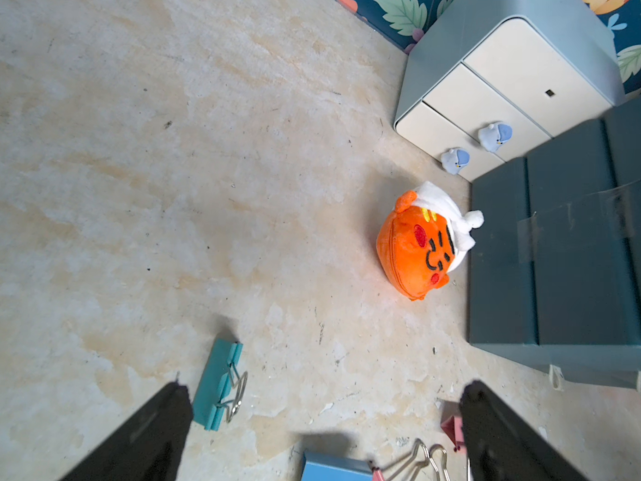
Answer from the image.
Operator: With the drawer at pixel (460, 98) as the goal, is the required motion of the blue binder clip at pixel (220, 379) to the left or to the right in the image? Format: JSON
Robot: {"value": "right"}
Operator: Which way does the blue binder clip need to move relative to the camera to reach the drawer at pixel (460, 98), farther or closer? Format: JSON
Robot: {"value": "farther"}
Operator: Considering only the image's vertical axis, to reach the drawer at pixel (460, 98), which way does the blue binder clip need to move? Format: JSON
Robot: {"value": "up"}
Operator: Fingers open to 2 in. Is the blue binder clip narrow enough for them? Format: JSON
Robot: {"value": true}
